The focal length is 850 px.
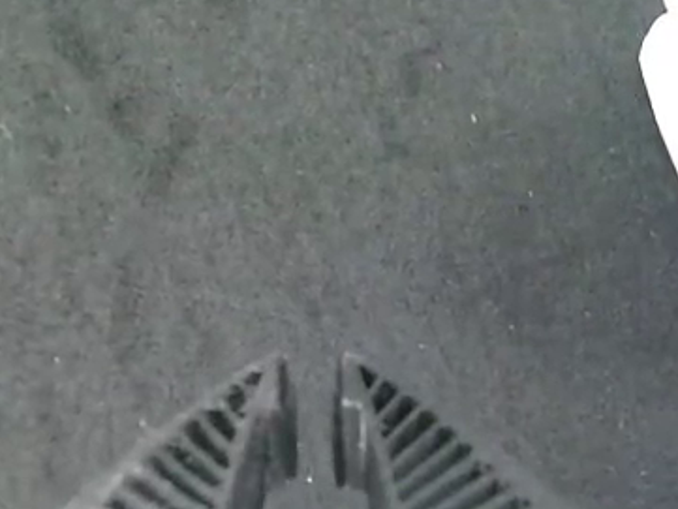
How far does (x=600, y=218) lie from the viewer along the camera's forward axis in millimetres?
173

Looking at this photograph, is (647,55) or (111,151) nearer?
(647,55)

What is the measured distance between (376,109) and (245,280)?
0.047 metres

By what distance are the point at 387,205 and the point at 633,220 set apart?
0.166 ft

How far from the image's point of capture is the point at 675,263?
6.64 inches

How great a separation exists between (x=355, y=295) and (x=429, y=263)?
0.017 m

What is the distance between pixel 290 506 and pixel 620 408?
7.0cm

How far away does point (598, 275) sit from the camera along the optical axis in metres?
0.171

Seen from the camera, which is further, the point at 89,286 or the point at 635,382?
the point at 89,286

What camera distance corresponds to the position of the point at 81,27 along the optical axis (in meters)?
0.200

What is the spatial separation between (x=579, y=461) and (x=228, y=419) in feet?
0.279

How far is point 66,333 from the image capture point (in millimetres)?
191

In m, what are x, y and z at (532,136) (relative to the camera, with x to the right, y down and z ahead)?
(0.040, -0.025, 0.178)

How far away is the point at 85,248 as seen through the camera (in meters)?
0.193

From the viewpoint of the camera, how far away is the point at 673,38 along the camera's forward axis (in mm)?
167

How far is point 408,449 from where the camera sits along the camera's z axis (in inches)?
4.14

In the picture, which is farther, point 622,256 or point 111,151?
point 111,151

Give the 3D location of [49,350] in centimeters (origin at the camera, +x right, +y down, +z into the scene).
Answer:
(-6.4, 2.1, 19.2)

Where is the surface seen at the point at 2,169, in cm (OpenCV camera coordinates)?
(-7.7, -1.9, 20.0)

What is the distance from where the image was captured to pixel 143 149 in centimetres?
19.4
